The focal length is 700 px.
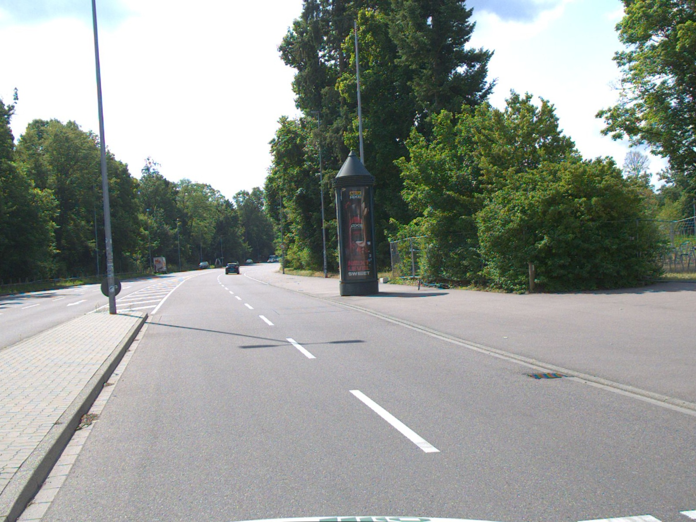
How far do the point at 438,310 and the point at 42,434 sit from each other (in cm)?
1377

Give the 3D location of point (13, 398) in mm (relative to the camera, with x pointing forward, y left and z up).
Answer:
(7888, 3775, -1481)

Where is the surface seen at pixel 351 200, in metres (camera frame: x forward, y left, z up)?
(27.13, -0.12, 2.22)

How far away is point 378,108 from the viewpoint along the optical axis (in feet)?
139

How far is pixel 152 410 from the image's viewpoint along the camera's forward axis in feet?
25.2

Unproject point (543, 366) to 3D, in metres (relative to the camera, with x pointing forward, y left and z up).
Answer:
(10.33, -2.86, -1.47)

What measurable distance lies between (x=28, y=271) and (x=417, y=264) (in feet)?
163

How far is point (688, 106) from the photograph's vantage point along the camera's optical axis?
4340 centimetres

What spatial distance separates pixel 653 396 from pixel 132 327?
1237 centimetres

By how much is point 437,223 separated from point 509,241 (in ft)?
18.1

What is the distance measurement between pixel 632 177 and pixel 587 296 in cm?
379

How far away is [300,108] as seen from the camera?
191 ft

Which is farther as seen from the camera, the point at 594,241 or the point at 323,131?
the point at 323,131

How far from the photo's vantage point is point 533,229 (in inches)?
916

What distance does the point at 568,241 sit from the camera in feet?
71.1

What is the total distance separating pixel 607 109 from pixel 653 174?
33.0m

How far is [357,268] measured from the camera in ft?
88.9

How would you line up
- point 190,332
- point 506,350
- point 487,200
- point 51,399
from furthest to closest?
point 487,200, point 190,332, point 506,350, point 51,399

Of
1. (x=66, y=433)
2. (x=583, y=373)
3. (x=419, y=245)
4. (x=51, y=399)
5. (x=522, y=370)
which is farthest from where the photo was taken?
(x=419, y=245)

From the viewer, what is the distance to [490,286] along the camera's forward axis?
25.5 metres

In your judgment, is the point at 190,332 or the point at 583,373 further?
the point at 190,332

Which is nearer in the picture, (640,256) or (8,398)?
(8,398)

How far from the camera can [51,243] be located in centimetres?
6650
